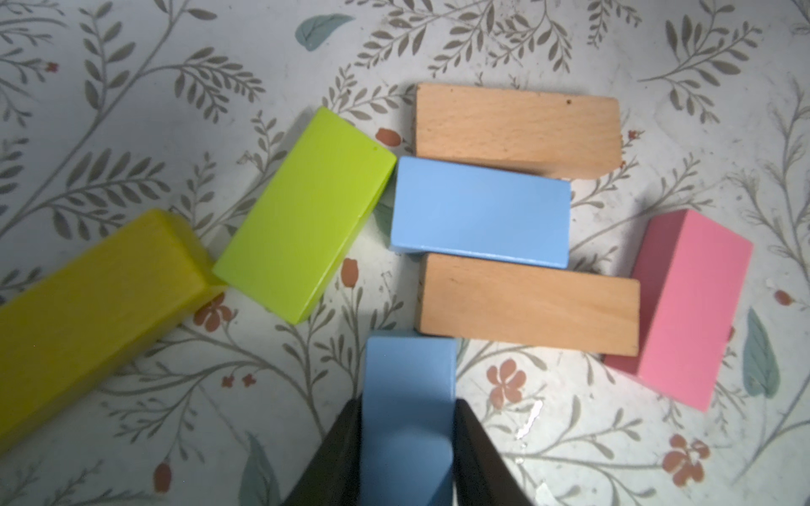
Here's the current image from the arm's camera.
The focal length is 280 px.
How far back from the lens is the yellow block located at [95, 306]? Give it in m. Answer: 0.082 m.
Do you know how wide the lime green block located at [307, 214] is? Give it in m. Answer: 0.031 m.
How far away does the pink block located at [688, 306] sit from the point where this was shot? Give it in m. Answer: 0.099 m.
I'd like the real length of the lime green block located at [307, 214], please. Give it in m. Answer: 0.060 m.
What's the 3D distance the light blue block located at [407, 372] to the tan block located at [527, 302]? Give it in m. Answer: 0.045 m.
